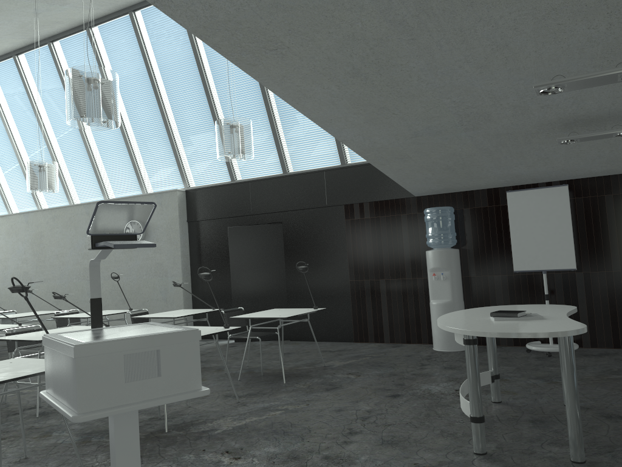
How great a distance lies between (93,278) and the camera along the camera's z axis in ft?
8.66

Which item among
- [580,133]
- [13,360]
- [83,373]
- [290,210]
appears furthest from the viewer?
[290,210]

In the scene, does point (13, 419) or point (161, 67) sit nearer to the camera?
point (13, 419)

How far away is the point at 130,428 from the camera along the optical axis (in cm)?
236

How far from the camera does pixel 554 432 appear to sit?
3499mm

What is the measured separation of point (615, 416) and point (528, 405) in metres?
0.60

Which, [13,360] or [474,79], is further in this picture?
[474,79]

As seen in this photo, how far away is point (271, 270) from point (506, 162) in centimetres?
397

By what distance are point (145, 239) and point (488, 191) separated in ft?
18.9

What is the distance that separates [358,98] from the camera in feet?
14.2

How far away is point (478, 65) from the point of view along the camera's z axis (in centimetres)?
379

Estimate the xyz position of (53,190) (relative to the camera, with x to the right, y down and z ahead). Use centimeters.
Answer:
(-326, -54, 681)

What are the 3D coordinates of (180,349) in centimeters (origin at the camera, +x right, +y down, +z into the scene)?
(-55, 49, 226)

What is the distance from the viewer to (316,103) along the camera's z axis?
4447mm

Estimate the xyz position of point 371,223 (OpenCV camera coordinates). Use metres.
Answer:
(0.85, -0.14, 7.58)

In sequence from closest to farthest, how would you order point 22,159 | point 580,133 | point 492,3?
point 492,3
point 580,133
point 22,159

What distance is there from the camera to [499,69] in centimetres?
384

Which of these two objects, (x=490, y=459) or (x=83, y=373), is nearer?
(x=83, y=373)

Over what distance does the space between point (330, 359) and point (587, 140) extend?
3652mm

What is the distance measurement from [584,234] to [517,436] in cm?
363

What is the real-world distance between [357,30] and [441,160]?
2674mm

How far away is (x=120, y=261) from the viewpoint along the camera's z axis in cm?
965

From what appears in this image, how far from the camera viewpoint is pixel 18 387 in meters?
3.45
